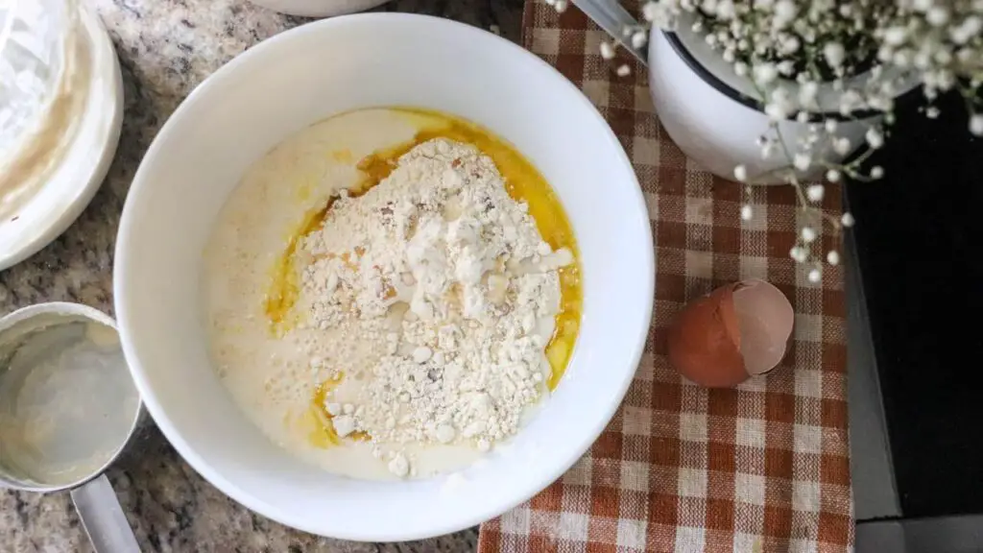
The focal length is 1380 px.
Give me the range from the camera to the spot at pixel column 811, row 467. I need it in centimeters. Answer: 64.6 centimeters
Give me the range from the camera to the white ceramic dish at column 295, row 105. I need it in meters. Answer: 0.647 meters
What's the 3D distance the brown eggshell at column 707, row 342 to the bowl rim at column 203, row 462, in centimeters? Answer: 22.9 centimeters
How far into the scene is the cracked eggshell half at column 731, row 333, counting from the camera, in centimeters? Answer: 61.9 centimeters
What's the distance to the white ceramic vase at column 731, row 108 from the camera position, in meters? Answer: 0.563 meters
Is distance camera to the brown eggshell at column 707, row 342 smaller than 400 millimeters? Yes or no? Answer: no
